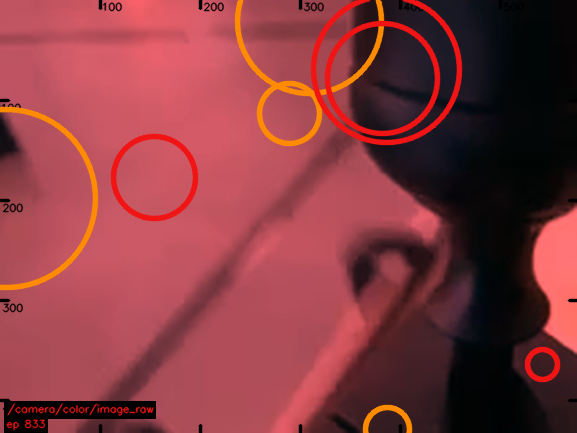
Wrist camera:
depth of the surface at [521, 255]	8.8 cm.
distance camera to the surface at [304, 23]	363.1 cm.
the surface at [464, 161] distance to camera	7.9 cm.
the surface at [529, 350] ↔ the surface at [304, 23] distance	363.6 cm.
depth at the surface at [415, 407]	7.7 cm.
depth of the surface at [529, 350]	8.9 cm.
